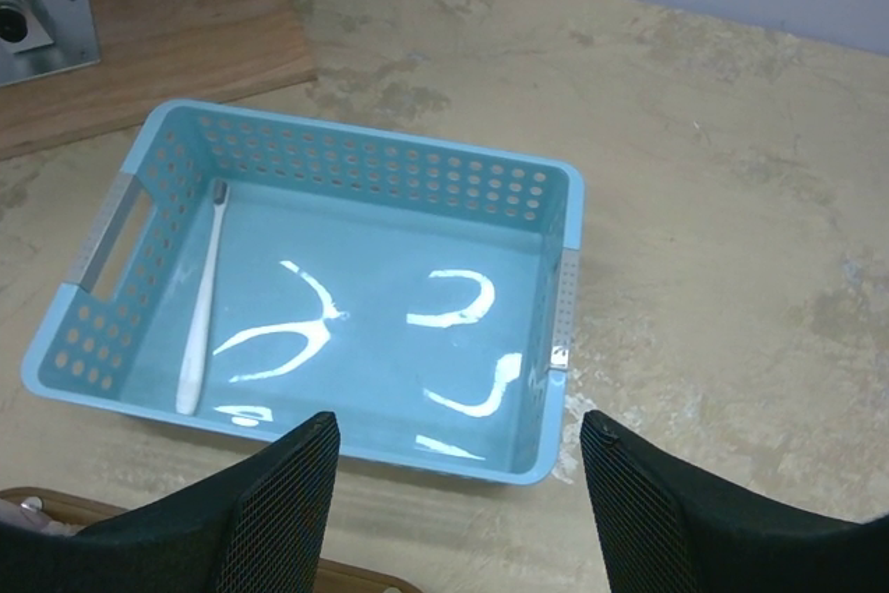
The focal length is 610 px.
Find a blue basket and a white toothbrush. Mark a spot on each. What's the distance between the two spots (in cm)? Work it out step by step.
Blue basket: pixel (399, 256), depth ≈ 45.8 cm
White toothbrush: pixel (201, 314), depth ≈ 42.6 cm
Gap in the image plane ≈ 14.3 cm
Depth gap = 45.8 − 42.6 = 3.2 cm
Straight-line distance = √(gap in the image plane² + depth gap²) = √(14.3² + 3.2²) = 14.7 cm
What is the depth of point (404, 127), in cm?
51.6
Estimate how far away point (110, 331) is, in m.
0.383
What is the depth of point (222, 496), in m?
0.087
